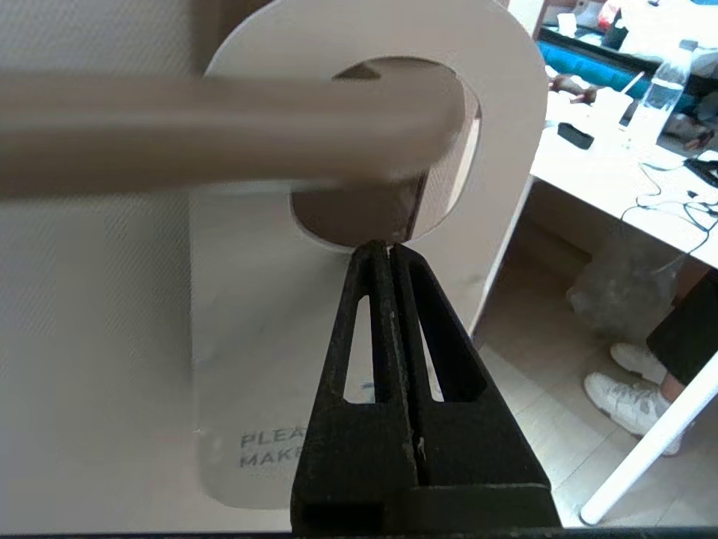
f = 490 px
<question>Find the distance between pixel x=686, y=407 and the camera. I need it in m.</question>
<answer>0.89 m.</answer>
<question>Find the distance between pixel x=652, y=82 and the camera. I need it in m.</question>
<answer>0.93 m.</answer>
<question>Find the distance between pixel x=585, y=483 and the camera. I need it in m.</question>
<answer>1.24 m.</answer>
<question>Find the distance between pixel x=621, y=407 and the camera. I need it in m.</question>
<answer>1.40 m.</answer>
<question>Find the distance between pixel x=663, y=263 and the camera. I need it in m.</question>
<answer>1.50 m.</answer>
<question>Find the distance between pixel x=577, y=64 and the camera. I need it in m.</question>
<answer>1.16 m.</answer>
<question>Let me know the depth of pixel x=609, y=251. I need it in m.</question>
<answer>1.57 m.</answer>
